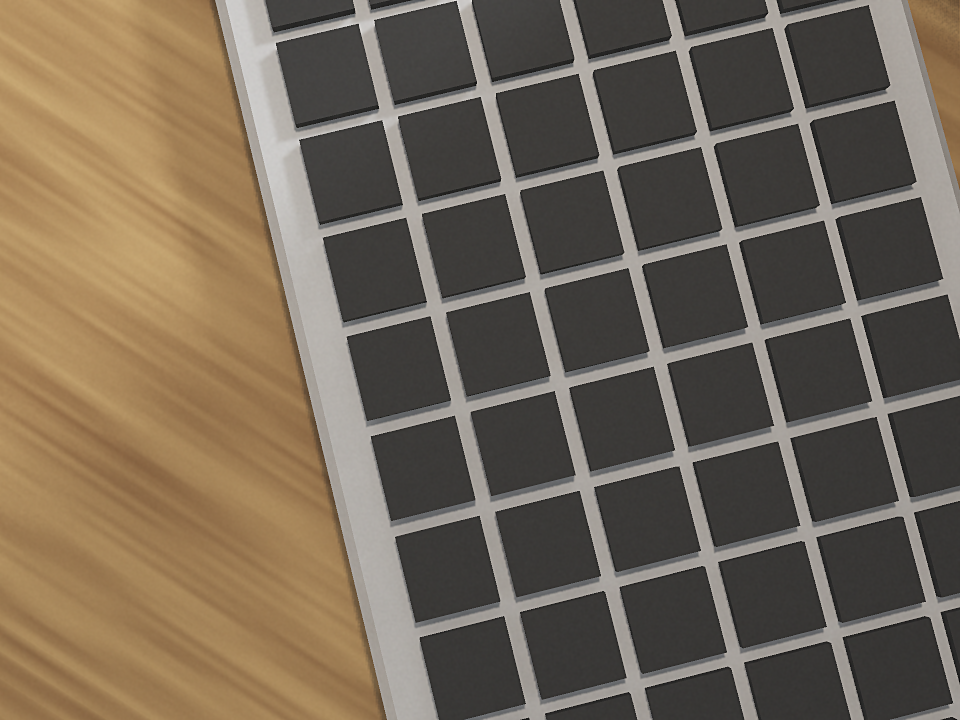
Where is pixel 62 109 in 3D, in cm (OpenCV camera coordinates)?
(-8.3, -5.0, 28.5)

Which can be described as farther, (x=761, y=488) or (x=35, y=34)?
(x=35, y=34)

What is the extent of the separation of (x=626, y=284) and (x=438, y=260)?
35 millimetres

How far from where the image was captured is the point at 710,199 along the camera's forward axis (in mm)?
270

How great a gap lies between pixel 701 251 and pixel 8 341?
135 mm

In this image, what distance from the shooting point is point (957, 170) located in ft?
0.948

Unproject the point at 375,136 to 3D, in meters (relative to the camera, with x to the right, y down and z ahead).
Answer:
(-0.020, -0.042, 0.269)

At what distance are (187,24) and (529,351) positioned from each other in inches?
3.79

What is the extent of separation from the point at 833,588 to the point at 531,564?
5.6 centimetres

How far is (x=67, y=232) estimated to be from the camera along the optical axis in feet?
0.930

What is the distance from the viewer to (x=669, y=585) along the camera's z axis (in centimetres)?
26.4

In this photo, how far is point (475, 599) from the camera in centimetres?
26.3

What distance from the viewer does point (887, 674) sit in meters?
0.264

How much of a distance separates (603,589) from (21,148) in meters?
0.143

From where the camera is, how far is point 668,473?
0.266 meters

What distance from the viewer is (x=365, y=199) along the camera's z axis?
0.268 metres

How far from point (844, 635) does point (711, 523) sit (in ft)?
0.107

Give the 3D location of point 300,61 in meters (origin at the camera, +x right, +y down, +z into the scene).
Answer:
(-0.034, -0.056, 0.270)

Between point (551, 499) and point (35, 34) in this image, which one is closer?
point (551, 499)

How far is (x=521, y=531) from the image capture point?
0.264 metres
